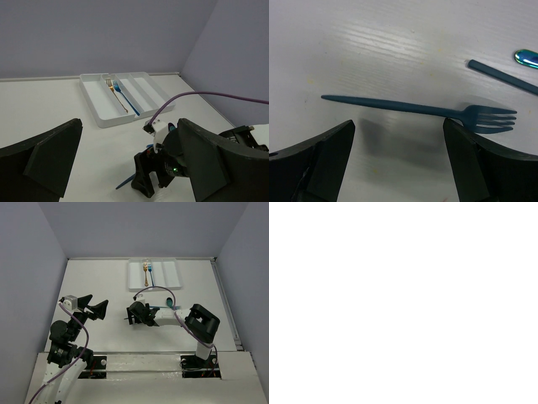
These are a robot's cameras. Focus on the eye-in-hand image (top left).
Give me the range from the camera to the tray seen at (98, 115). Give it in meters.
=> 0.541
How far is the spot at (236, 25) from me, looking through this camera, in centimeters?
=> 77.1
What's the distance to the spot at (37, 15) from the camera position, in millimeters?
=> 529
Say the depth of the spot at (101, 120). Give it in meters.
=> 0.538
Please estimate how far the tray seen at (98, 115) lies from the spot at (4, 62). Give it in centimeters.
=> 39.1
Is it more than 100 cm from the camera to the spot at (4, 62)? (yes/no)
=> No
